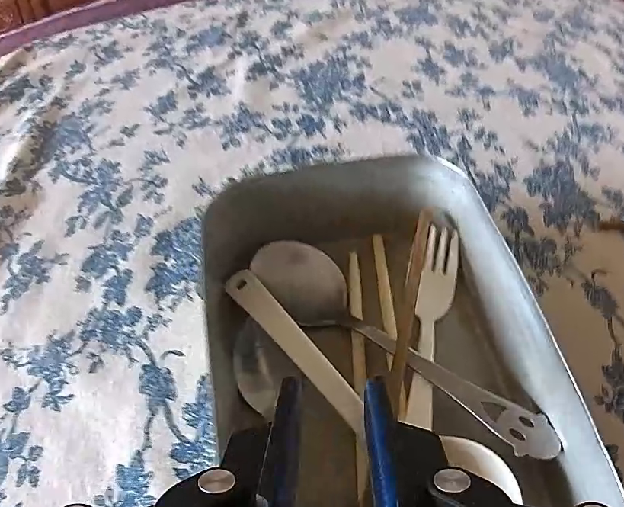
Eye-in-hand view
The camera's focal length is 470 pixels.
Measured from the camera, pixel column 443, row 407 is 0.180 m away.
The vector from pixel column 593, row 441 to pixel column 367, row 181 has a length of 0.153 m.
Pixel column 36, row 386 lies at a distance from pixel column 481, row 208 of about 0.235 m.
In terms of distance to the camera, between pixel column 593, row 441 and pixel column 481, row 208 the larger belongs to pixel column 481, row 208.
